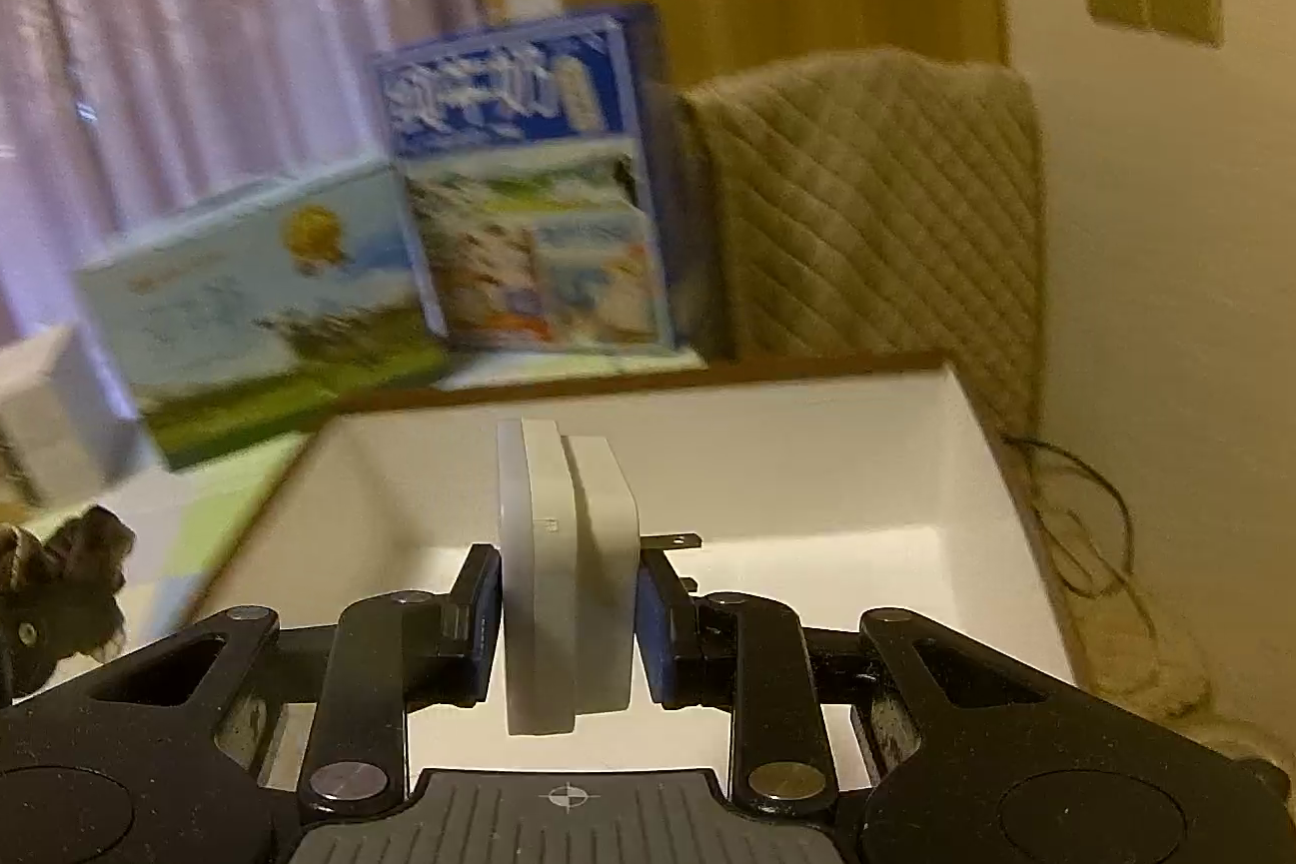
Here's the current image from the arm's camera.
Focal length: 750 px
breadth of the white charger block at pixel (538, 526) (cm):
1.2
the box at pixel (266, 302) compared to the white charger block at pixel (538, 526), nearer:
white charger block
